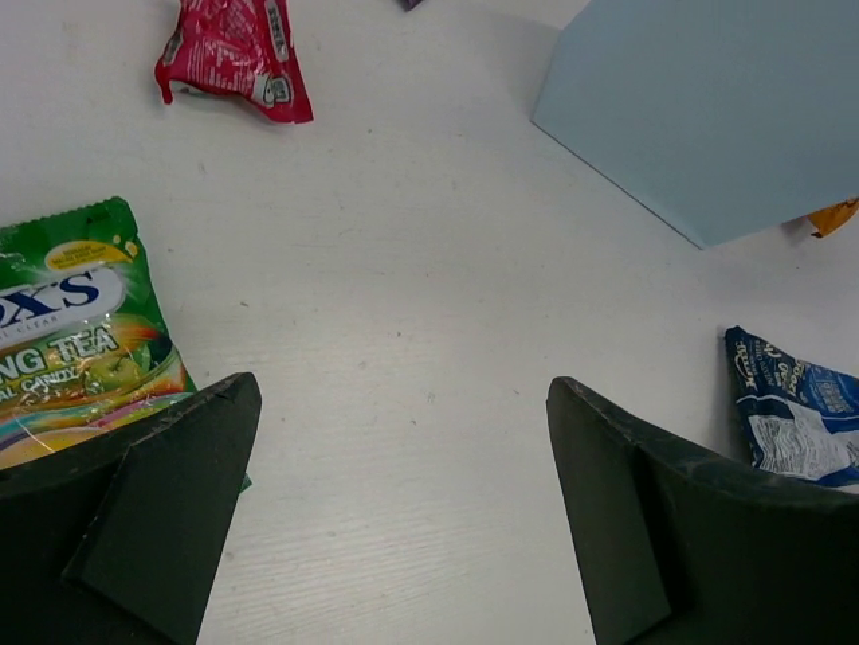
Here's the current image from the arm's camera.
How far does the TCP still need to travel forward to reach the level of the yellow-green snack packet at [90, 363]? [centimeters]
4.8 cm.
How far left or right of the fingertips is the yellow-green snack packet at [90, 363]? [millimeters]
137 mm left.
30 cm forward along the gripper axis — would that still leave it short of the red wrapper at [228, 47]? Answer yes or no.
No.
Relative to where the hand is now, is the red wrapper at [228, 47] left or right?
Left.
